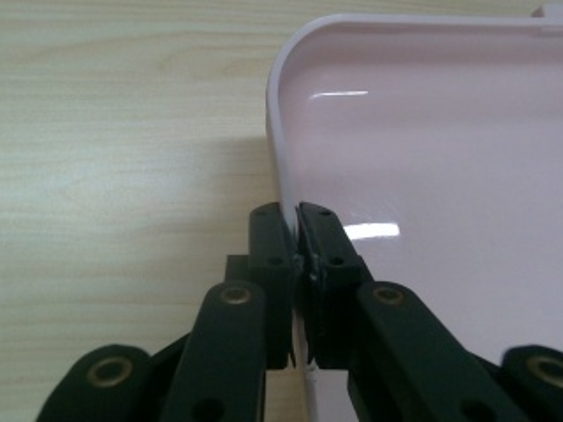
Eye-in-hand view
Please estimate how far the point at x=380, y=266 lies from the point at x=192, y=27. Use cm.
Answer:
Roughly 15.5 cm.
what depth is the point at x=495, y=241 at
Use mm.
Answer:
That's 196 mm.
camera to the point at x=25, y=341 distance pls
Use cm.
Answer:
Its depth is about 17.3 cm.
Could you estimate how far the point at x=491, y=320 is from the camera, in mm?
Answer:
Its depth is about 193 mm.
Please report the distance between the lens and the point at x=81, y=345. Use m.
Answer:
0.180 m or so.
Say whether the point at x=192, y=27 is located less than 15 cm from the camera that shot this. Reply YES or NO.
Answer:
NO
